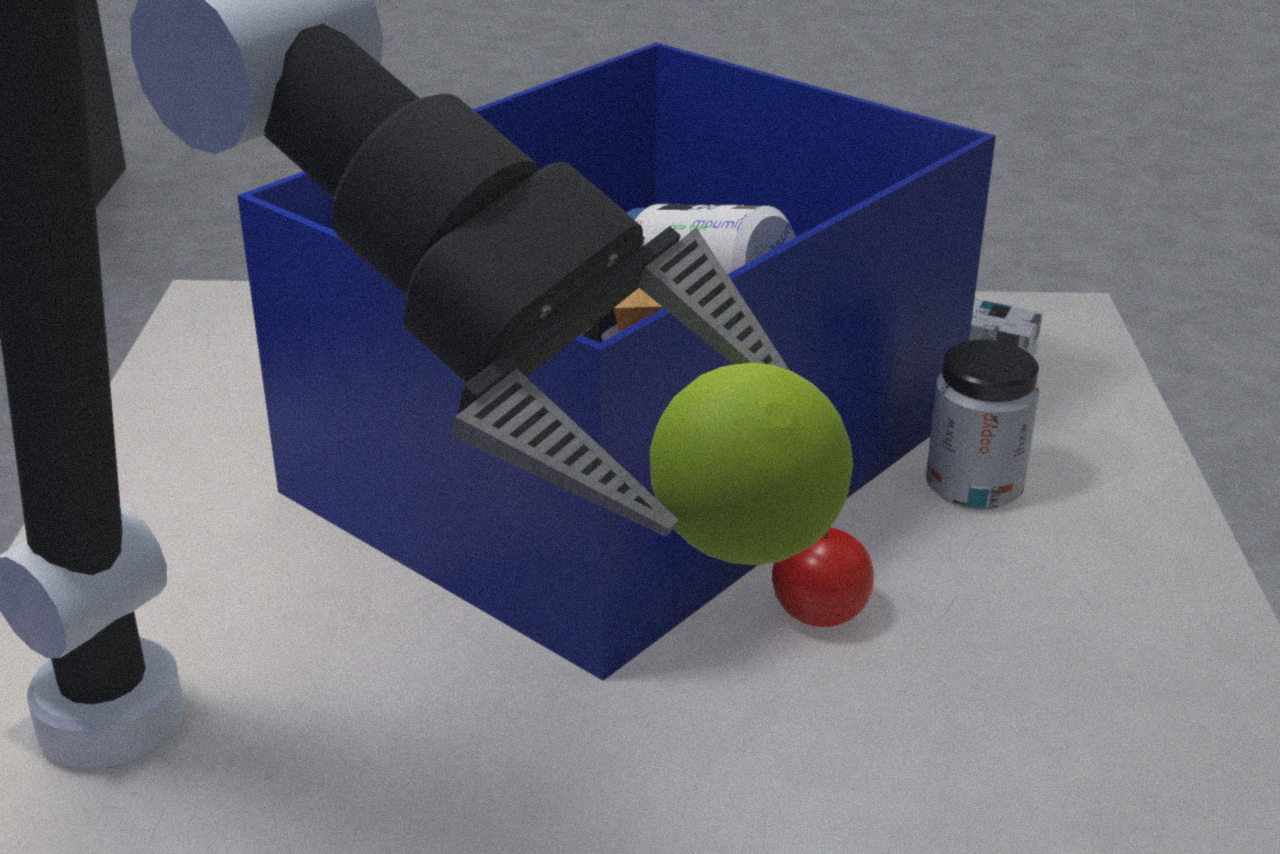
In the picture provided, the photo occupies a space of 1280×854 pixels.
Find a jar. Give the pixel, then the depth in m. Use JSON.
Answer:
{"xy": [983, 424], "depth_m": 1.032}

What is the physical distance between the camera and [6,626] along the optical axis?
961 millimetres

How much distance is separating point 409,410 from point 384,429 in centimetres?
3.4

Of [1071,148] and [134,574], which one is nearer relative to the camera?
[134,574]

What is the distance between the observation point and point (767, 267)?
2.958 feet

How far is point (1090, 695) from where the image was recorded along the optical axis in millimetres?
913

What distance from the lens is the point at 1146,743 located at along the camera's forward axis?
879 millimetres

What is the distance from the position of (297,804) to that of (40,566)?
182 mm

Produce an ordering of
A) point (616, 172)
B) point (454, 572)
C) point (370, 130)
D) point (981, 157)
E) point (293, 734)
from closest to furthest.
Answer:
point (370, 130)
point (293, 734)
point (454, 572)
point (981, 157)
point (616, 172)

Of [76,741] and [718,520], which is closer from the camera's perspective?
[718,520]

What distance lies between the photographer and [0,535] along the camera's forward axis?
2.275m

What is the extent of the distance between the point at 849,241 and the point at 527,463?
1.645 ft

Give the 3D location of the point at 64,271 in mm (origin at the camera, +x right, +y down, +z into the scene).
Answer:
(-255, -69, 701)

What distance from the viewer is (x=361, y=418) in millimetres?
980

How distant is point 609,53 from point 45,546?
3502mm

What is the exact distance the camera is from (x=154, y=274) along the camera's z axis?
300.1 centimetres

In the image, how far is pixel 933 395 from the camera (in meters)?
1.134

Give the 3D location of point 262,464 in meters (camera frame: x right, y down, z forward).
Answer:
(-0.267, 0.027, 1.117)
